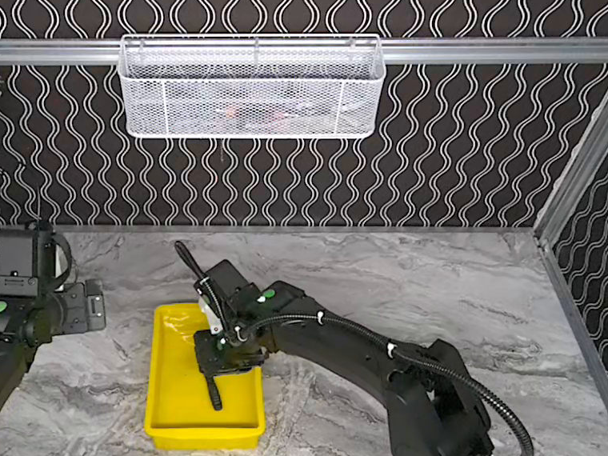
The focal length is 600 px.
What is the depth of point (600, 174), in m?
1.096
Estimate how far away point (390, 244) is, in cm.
121.1
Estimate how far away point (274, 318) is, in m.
0.698
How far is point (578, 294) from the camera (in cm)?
115.9
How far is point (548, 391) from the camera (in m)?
1.000
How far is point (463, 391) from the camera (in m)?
0.610
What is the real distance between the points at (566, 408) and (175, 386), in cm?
64.5
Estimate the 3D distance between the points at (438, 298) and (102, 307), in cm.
66.1
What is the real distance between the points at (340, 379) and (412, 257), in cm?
59.8
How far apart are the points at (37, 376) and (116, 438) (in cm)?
18.7
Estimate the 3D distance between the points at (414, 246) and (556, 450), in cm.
45.4
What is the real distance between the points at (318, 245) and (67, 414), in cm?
58.5
